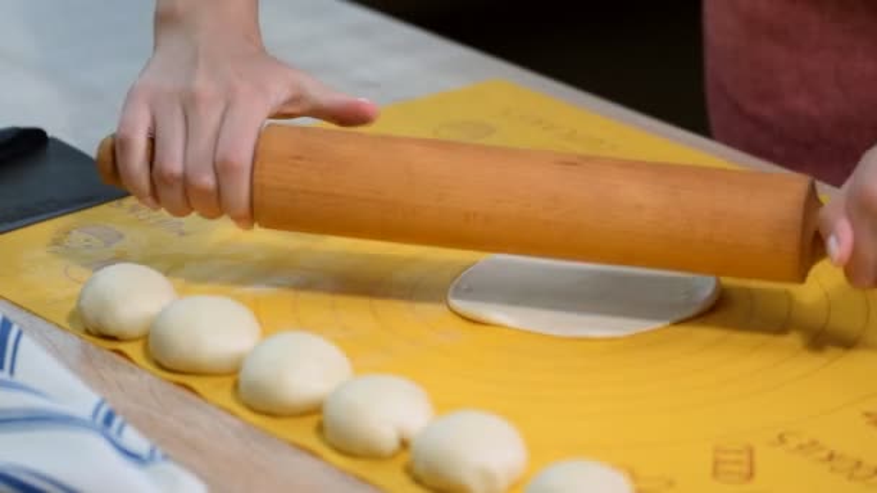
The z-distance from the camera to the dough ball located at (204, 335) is 103 cm.
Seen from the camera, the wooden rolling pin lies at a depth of 107 cm.
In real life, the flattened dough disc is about 14 cm long.
